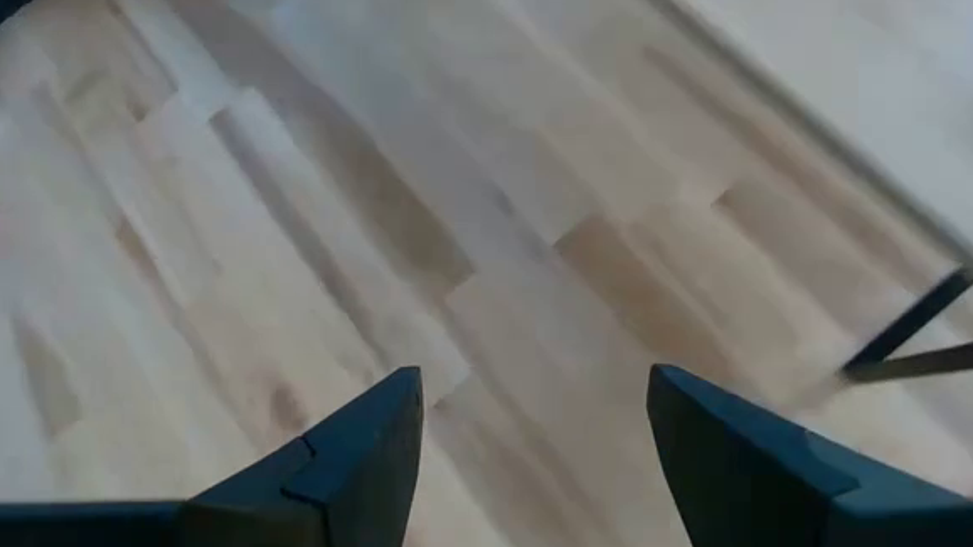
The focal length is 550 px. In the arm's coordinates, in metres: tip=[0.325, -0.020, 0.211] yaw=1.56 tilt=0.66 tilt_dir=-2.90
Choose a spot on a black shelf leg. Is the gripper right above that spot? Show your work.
Black shelf leg: pixel (906, 323)
Where the gripper would land: (584, 426)
Gap right in the image ≈ 0.183 m
Gap up in the image ≈ 0.056 m
Image right, in the arm's axes = (cos(yaw), sin(yaw)) = (cos(1.56), sin(1.56)) = (0.011, 1.000)
Image up, in the arm's axes = (-sin(yaw), cos(yaw)) = (-1.000, 0.011)
Move = gap right × image right + gap up × image up = 0.183 × (0.011, 1.000) + 0.056 × (-1.000, 0.011) = (-0.054, 0.184) m
New position = tip + move = (0.325, -0.020) + (-0.054, 0.184) = (0.271, 0.164) m
Length of the move = √((-0.054)² + 0.184²) = 0.192 m
Lined up (within 0.02 m)? 0.192 ≥ 0.02, so no
